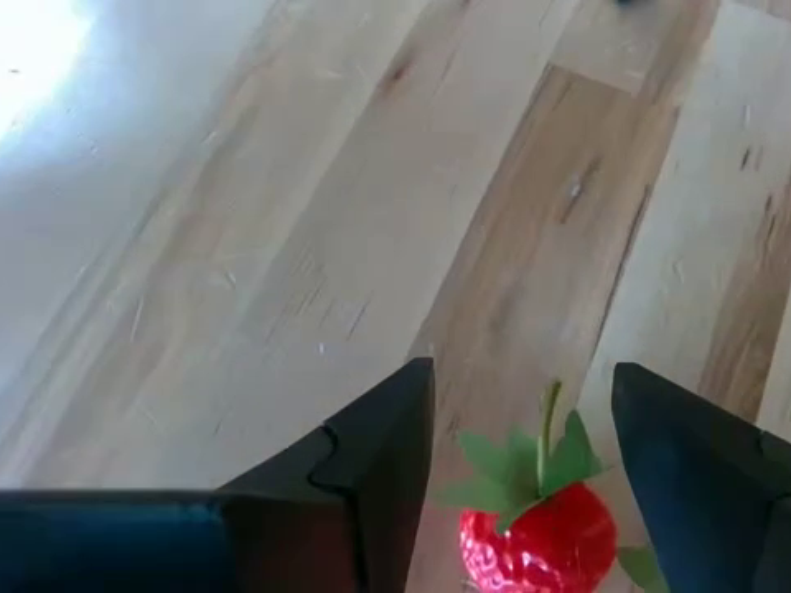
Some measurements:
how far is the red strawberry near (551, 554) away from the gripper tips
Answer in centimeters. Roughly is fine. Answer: 3
